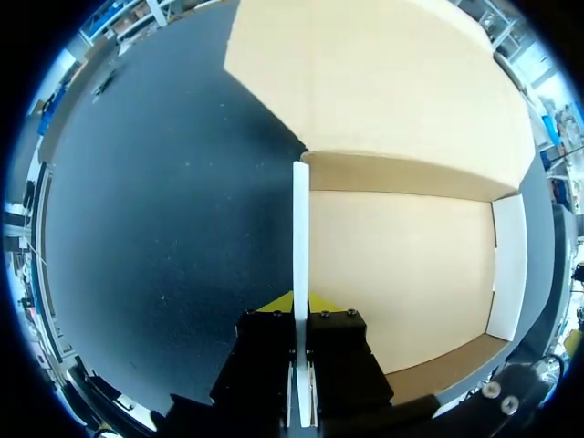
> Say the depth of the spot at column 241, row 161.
Looks like 4.7 inches.
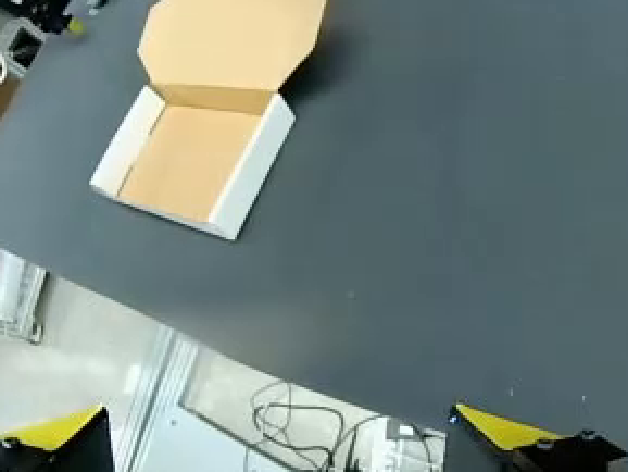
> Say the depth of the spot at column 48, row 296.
Looks like 64.3 inches.
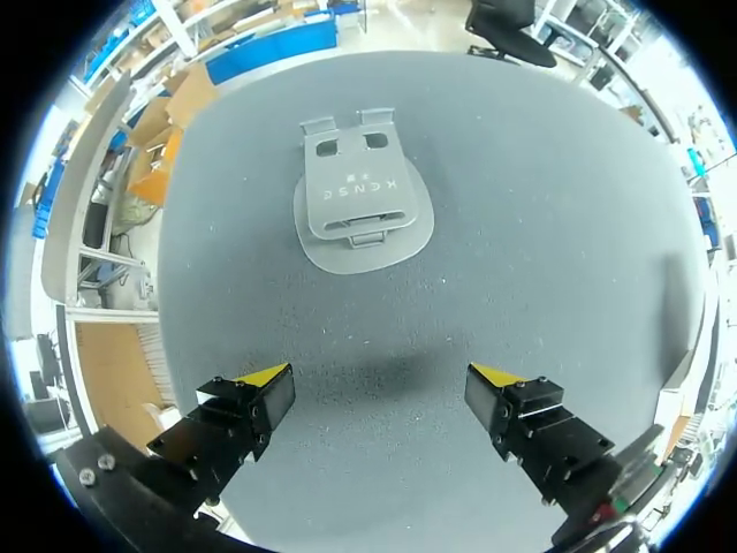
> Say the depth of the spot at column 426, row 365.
Looks like 5.4 inches.
